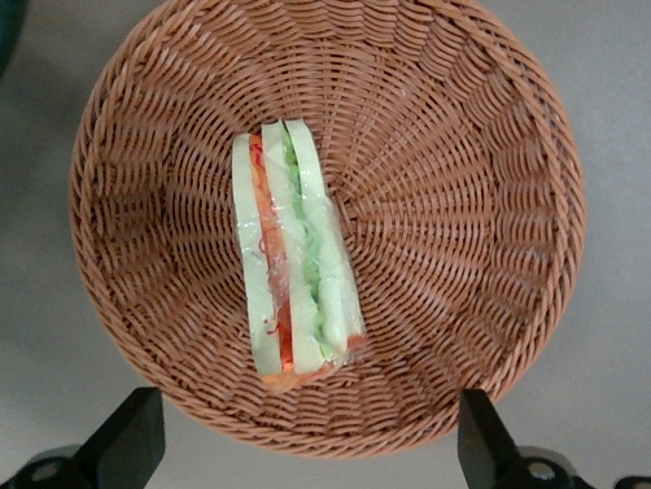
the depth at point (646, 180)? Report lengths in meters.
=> Maybe 0.305 metres.
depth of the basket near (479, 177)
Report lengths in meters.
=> Somewhere near 0.305 metres.
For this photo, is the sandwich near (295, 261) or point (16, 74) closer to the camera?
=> The sandwich near (295, 261), I think.
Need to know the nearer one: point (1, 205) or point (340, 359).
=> I'd say point (340, 359).
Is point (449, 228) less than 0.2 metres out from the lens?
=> no
